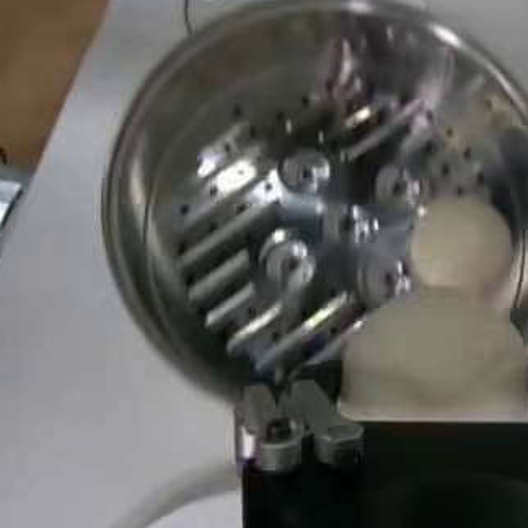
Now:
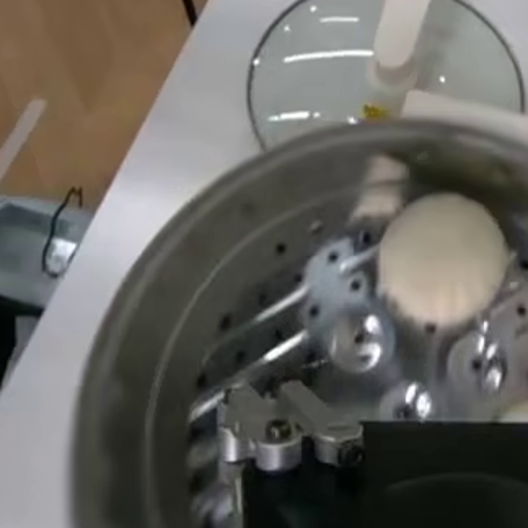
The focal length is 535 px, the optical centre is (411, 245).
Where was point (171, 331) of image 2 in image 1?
[155, 171]
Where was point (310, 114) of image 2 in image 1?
hidden
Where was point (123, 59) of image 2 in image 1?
[32, 23]
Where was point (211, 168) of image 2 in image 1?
hidden
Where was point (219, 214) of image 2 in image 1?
[188, 70]
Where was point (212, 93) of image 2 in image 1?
[151, 20]
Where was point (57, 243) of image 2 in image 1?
out of view
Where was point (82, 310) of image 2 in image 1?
[53, 208]
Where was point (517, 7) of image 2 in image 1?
out of view
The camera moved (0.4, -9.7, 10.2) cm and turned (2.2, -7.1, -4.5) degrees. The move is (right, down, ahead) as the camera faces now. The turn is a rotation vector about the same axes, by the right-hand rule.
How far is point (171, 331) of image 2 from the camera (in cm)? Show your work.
In image 1: (155, 171)
Lens distortion: small
With the camera's turn undone = (155, 171) rotated by (-2.2, 7.1, 4.5) degrees = (239, 179)
Disparity in y = 179 - 331 = -152 px
Pixels from centre = 179 - 245 = -66 px
Depth = (focal length * move down - pixels from centre * move ahead) / disparity = (535 * (-9.7) - (-66) * 10.2) / (-152) = (-5189.5 - (-673.2)) / (-152) = -4516.3 / (-152) = 29.7 cm
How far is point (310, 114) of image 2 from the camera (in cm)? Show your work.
In image 1: hidden, so can't triangulate
Estimated depth ≈ 54.3 cm
